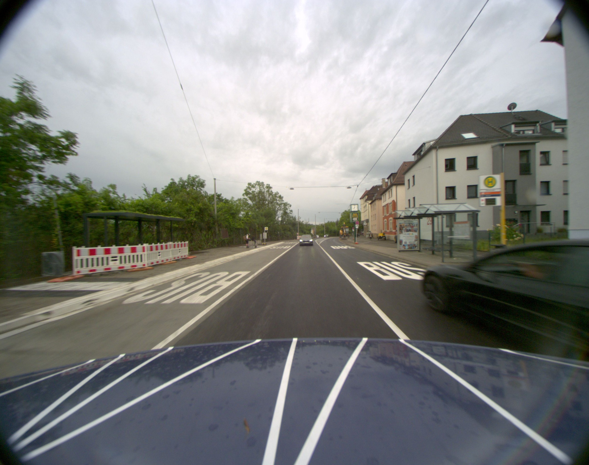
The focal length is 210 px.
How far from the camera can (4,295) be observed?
565cm

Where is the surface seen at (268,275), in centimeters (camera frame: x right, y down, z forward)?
(-108, 164, 828)

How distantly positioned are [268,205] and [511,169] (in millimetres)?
38418

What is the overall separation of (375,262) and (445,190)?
52.0 ft

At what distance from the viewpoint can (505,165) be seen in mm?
19287

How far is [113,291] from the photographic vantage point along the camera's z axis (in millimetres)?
5987

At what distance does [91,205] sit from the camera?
10004mm

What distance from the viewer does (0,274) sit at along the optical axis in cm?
673

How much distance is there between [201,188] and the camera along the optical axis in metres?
33.3

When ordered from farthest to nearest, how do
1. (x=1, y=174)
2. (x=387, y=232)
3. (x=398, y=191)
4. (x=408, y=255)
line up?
1. (x=387, y=232)
2. (x=398, y=191)
3. (x=408, y=255)
4. (x=1, y=174)

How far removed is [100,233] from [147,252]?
3.83m

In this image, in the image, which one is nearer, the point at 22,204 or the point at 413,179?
the point at 22,204

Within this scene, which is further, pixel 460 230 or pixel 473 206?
pixel 473 206

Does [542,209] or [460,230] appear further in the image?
[542,209]

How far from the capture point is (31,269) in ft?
25.0

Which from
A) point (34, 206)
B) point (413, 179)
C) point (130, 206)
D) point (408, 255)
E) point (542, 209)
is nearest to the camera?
point (34, 206)

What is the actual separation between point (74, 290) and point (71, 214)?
5.10 m

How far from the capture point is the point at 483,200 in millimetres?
7633

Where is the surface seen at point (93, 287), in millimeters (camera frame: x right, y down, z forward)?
(-6297, 1644, 6432)

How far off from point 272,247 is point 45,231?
19.2 metres

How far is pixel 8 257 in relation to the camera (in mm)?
6978

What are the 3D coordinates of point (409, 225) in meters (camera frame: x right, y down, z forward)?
(7.38, -0.63, 13.40)

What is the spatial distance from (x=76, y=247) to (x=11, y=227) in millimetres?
2515
